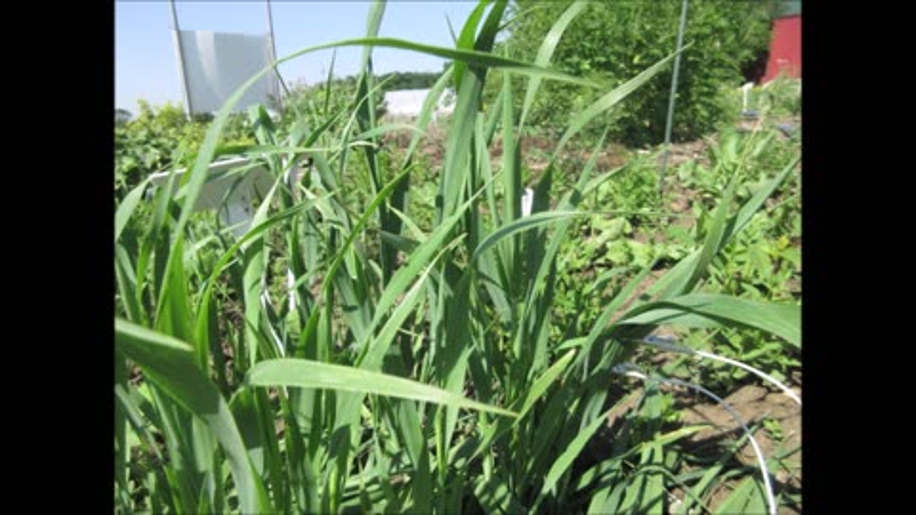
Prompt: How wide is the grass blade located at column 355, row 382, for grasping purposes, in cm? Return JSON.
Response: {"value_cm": 1.7}

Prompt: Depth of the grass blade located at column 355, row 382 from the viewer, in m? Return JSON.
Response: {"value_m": 0.613}

